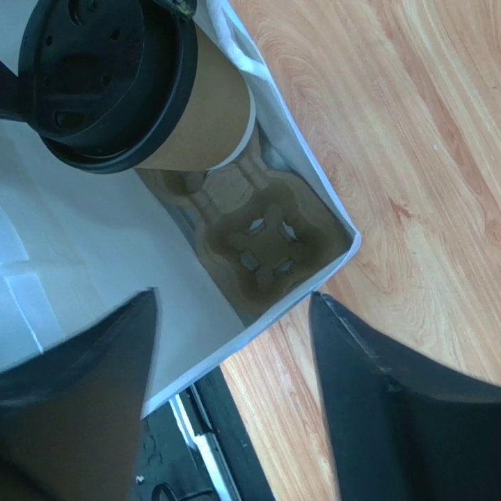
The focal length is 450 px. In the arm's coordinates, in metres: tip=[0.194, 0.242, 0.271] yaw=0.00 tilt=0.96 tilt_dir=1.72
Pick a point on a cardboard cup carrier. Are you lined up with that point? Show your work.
Cardboard cup carrier: pixel (256, 235)
Where the gripper would land if it went straight down: (296, 284)
Error right in the image ≈ -0.034 m
Error up in the image ≈ 0.043 m
Image right, in the arm's axes = (cos(yaw), sin(yaw)) = (cos(0.00), sin(0.00)) = (1.000, 0.000)
Image up, in the arm's axes = (-sin(yaw), cos(yaw)) = (0.000, 1.000)
Move = error right × image right + error up × image up = -0.034 × (1.000, 0.000) + 0.043 × (0.000, 1.000) = (-0.034, 0.043) m
Target = tip + move = (0.194, 0.242) + (-0.034, 0.043) = (0.160, 0.285) m
Distance to move = √((-0.034)² + 0.043²) = 0.055 m
Lined up (within 0.02 m)? 0.055 ≥ 0.02, so no
